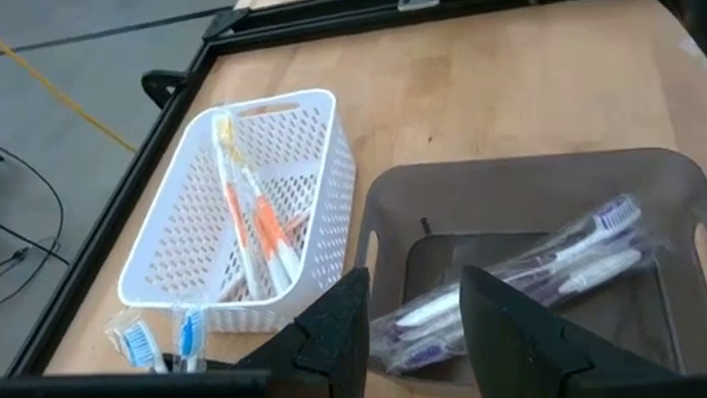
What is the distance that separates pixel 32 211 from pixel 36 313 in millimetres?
618

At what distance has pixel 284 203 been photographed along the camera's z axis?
418 millimetres

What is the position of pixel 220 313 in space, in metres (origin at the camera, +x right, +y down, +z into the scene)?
(-0.090, 0.078, 0.297)

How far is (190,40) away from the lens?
2.52 m

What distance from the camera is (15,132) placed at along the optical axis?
2.58m

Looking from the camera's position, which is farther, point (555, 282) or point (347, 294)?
point (555, 282)

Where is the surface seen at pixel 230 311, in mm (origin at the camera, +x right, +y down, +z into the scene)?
(-82, 75, 291)

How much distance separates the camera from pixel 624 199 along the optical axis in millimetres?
265

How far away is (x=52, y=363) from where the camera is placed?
40.7cm

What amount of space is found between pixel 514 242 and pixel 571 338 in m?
0.27

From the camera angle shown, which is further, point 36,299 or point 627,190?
point 36,299

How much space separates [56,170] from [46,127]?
464 mm

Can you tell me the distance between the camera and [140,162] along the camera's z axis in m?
0.52

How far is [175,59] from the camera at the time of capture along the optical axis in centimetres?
244.7

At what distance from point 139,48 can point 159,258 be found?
2.76 metres

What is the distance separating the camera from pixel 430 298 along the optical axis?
262 mm

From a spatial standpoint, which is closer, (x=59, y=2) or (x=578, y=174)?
(x=578, y=174)

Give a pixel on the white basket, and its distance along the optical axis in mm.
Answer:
(182,229), 385 mm
